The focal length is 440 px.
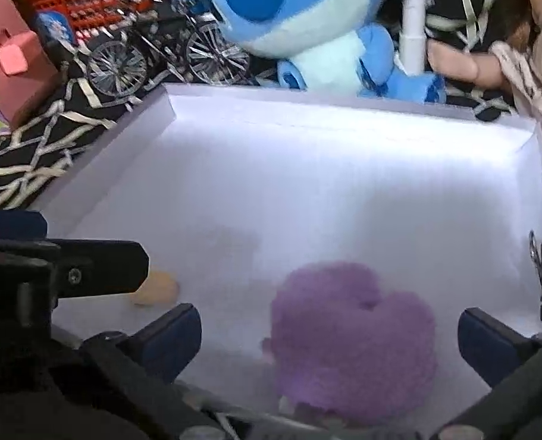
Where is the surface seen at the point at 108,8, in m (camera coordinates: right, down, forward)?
(-0.188, -0.230, 0.430)

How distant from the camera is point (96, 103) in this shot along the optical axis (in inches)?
17.43

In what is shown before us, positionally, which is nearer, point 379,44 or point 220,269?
point 220,269

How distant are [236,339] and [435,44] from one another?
0.270m

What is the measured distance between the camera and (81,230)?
0.947 ft

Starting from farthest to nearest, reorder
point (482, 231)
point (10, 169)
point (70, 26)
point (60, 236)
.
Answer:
point (70, 26) → point (10, 169) → point (60, 236) → point (482, 231)

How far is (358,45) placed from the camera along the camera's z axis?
0.970 feet

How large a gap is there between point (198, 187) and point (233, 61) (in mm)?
170

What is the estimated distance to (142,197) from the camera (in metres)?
0.303

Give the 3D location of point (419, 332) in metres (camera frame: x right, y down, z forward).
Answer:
(0.058, 0.045, 0.165)

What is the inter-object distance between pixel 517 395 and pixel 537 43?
1.021 ft

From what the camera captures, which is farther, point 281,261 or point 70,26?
point 70,26

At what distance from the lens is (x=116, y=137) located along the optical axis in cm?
32.1

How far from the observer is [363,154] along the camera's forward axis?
0.963 ft

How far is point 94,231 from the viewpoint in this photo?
0.284 metres

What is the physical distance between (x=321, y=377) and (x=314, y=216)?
0.123 meters

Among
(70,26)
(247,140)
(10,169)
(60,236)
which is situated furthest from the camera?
(70,26)

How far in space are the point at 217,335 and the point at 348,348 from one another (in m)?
0.078

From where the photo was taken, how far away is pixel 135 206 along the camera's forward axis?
0.974 feet

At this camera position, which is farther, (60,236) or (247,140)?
(247,140)

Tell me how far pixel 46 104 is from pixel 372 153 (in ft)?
1.274

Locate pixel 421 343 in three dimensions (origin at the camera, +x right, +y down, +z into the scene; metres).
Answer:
(0.058, 0.049, 0.163)

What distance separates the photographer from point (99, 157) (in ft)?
1.008
